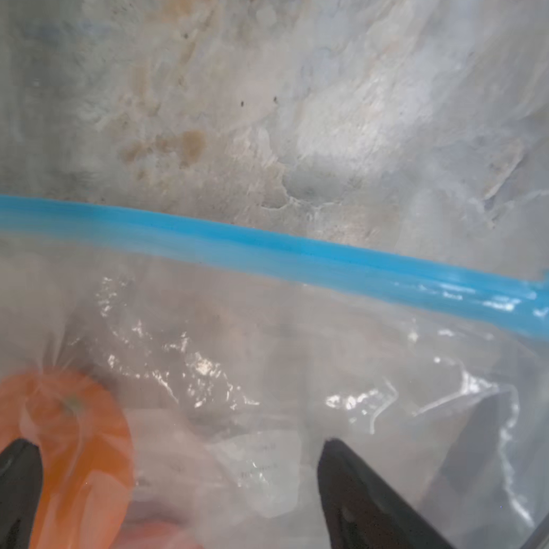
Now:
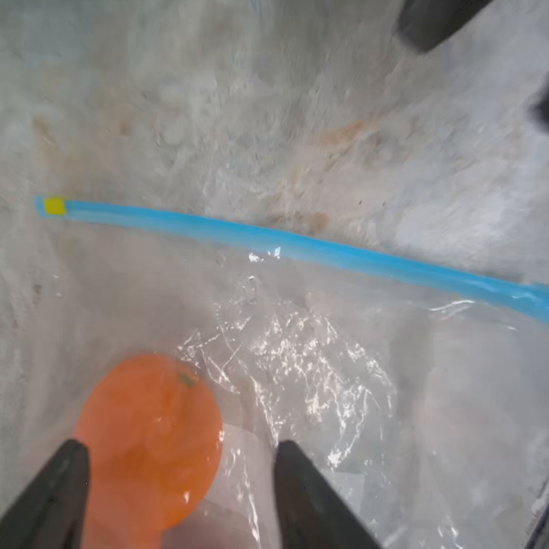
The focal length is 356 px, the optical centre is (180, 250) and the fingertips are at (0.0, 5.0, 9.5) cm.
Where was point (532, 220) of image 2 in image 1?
[473, 82]
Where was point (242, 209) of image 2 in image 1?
[80, 150]
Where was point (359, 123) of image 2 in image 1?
out of view
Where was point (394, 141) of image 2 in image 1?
out of view
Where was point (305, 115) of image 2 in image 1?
out of view
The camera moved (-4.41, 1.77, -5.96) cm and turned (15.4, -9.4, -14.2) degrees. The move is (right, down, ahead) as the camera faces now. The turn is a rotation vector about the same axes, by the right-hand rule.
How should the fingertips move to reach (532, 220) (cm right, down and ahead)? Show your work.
In image 1: (473, 82)
Lens distortion: small
Without the rotation = (473, 82) rotated by (-15.4, 9.4, 14.2) degrees = (588, 258)
Parallax in x = 588 - 532 = 56 px
Pixels from centre = 588 - 180 = 408 px
Depth = (focal length × move right - pixels from centre × move ahead) / parallax = (356 × (-4.41) - 408 × (-5.96)) / 56 = (-1569.96 - (-2431.68)) / 56 = 861.72 / 56 = 15.4 cm
Right of the camera = (x - centre x) × depth / focal length = (532 - 180) × 15.4 / 356 = 15.2 cm
Down from the camera = (y - centre y) × depth / focal length = (220 - 250) × 15.4 / 356 = -1.3 cm
Offset = (right, down, depth) - fingertips = (15.2, -1.3, 15.4) - (0.0, 5.0, 9.5) = (15.2, -6.3, 5.9) cm
Would the fingertips close on that exact spot? no
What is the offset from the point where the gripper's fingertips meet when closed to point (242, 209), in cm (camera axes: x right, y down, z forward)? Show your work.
In image 1: (80, 150)
Lens distortion: small
Without the rotation = (80, 150) rotated by (-15.4, 9.4, 14.2) degrees = (157, 236)
Parallax in x = 157 - 242 = -85 px
Pixels from centre = 157 - 180 = -23 px
Depth = (focal length × move right - pixels from centre × move ahead) / parallax = (356 × (-4.41) - (-23) × (-5.96)) / (-85) = (-1569.96 - 137.08) / (-85) = -1707.04 / (-85) = 20.1 cm
Right of the camera ≈ 3.5 cm
Down from the camera ≈ -2.1 cm
Offset = (right, down, depth) - fingertips = (3.5, -2.1, 20.1) - (0.0, 5.0, 9.5) = (3.5, -7.1, 10.6) cm
Would the fingertips close on that exact spot? no
